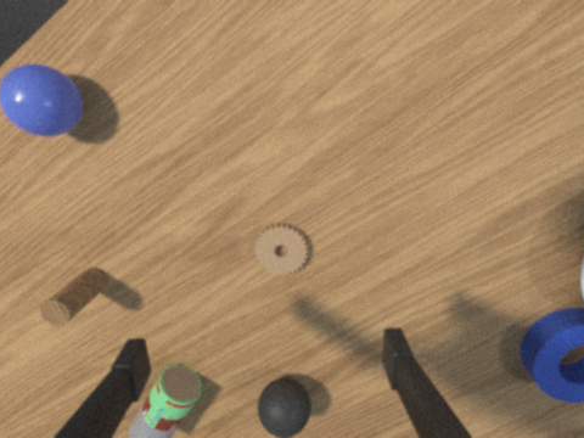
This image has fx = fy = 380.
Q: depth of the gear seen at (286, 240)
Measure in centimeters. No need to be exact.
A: 25
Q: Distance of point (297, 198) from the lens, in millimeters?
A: 248
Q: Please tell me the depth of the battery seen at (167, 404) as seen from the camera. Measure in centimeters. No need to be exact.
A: 27
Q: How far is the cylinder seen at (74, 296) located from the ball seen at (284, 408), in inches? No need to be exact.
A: 6
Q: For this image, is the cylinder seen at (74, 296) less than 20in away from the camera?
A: Yes
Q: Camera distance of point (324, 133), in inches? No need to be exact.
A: 9
